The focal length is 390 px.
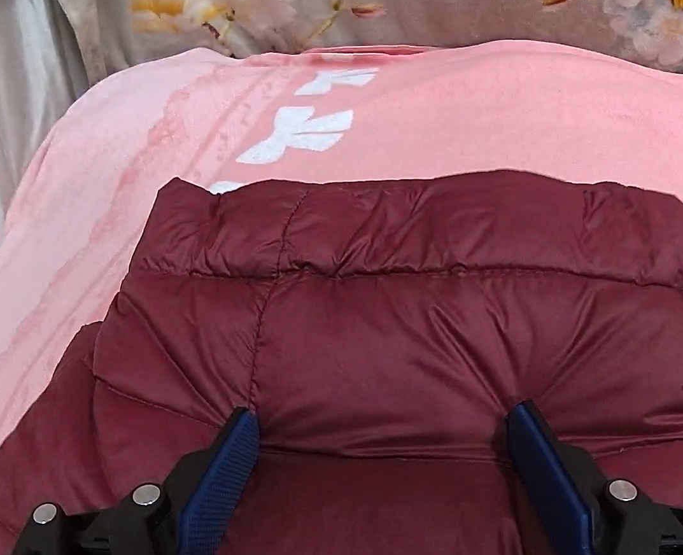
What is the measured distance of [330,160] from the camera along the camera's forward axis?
1.042 ft

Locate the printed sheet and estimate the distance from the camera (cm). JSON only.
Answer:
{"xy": [447, 121], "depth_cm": 33.1}

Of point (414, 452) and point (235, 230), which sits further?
point (235, 230)

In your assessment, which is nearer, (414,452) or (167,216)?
(414,452)

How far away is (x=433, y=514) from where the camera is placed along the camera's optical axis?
0.282 ft

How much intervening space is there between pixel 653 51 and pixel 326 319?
0.63m

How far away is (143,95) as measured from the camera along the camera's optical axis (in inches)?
16.53

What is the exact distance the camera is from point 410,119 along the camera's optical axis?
13.65 inches

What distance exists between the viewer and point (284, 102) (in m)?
0.42

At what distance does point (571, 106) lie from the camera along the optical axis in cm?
31.1

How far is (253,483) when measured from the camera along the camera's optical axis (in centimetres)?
10.3

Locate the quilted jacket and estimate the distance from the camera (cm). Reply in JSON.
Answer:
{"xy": [447, 331], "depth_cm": 11.7}

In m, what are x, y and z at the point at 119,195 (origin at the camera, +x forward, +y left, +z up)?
(0.344, 0.222, 0.085)

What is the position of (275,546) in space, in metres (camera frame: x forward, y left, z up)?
(0.083, 0.019, -0.068)

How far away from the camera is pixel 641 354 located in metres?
0.09

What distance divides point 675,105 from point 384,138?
0.33 meters

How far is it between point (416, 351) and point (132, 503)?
0.09m

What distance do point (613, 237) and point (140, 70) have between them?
610 millimetres

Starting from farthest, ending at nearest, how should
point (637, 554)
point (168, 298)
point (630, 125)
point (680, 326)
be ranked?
point (630, 125)
point (168, 298)
point (680, 326)
point (637, 554)
